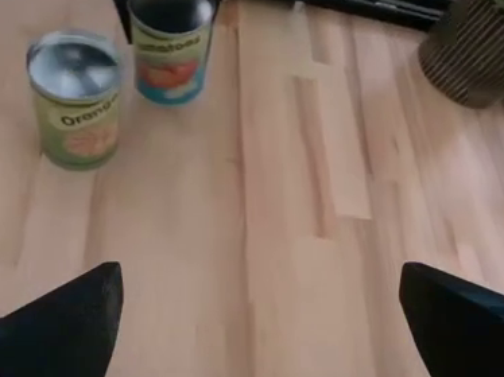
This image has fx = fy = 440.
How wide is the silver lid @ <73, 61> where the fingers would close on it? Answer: 6.3 centimetres.
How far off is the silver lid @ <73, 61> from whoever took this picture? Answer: 31.1 centimetres.
